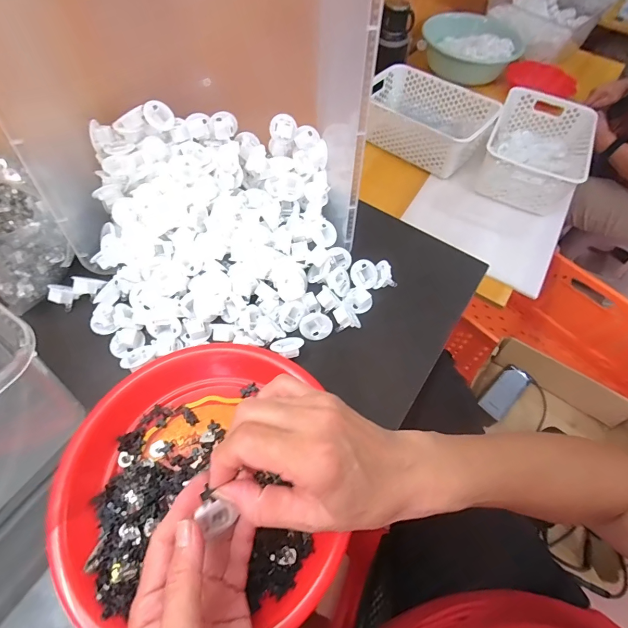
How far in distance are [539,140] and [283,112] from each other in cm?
78.5

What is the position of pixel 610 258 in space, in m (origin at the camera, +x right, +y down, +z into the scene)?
(1.215, -0.229, 1.522)

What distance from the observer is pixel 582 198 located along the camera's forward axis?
1081 millimetres

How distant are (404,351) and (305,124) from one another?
0.978 feet

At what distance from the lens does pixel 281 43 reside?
400 millimetres

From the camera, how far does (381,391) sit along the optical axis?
42.5 centimetres

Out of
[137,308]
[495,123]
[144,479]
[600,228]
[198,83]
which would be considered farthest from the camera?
[600,228]

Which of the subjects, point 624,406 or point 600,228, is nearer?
point 624,406

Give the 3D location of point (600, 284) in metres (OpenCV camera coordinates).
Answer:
(0.823, -0.085, 1.067)

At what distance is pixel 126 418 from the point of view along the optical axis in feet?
1.090

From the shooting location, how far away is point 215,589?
0.238 metres

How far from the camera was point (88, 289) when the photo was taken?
1.302ft

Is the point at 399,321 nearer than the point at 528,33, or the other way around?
the point at 399,321

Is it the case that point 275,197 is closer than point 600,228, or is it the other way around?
point 275,197

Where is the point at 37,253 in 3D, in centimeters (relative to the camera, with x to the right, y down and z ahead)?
(-28.0, -6.1, 37.6)

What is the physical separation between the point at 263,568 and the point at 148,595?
0.094 metres

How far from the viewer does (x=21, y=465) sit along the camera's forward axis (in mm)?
322

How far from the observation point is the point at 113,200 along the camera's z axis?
0.415 m

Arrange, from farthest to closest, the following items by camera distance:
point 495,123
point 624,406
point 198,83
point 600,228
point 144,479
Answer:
point 600,228 → point 495,123 → point 624,406 → point 198,83 → point 144,479

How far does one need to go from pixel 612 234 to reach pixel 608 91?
401 mm

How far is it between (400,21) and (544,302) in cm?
94.1

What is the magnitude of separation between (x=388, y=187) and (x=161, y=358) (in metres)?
0.680

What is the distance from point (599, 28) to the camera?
1.631 meters
